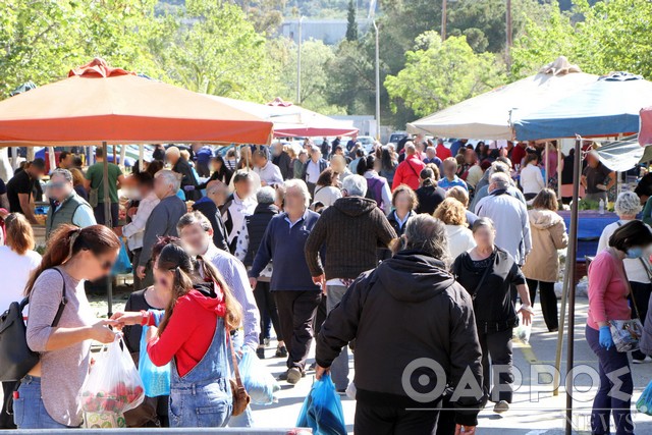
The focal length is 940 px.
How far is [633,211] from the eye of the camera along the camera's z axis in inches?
332

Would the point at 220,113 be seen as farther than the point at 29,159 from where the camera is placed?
No

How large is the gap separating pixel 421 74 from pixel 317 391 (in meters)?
55.0

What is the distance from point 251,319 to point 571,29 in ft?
129

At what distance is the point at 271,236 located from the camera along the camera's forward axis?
904cm

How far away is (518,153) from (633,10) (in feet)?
15.7

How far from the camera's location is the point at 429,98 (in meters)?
59.6

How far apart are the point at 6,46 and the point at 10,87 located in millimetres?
849

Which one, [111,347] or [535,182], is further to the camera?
[535,182]

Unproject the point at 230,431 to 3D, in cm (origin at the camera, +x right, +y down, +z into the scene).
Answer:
(-36, 81, 359)

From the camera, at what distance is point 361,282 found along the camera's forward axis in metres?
4.95

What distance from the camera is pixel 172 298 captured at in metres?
4.71

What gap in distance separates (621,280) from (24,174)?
1045 centimetres

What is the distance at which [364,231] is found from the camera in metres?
8.23

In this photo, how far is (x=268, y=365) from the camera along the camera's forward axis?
31.8ft

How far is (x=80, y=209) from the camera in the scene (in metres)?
9.27

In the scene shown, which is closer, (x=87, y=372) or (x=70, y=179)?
(x=87, y=372)

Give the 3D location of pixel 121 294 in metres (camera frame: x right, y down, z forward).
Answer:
(-2.86, 1.08, 13.23)

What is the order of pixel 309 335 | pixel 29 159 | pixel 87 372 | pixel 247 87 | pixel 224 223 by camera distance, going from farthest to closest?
1. pixel 247 87
2. pixel 29 159
3. pixel 224 223
4. pixel 309 335
5. pixel 87 372

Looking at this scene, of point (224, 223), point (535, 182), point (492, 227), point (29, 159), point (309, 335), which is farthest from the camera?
point (29, 159)

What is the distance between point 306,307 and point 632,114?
3768mm

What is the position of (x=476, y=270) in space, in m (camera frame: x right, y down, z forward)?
(1.16, 0.41, 7.28)

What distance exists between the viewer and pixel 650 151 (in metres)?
8.55
